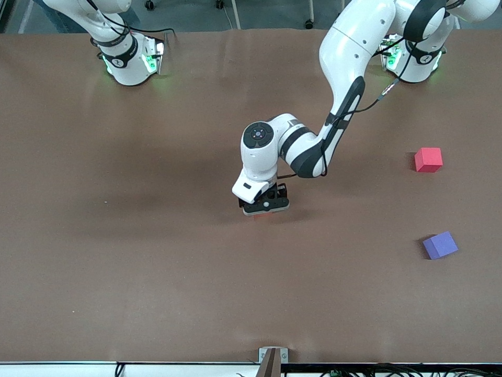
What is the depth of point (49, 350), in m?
0.98
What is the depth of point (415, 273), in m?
1.04
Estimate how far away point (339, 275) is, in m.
1.04
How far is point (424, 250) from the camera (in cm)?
106.0
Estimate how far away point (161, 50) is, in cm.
134.7
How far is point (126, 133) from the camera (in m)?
1.23
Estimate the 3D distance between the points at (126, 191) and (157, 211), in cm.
13.2
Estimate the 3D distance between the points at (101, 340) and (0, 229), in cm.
50.1
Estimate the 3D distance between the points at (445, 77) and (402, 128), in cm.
28.6
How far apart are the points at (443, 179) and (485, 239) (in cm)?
22.0
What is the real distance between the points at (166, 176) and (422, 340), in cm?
93.1
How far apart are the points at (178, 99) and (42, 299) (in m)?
0.78
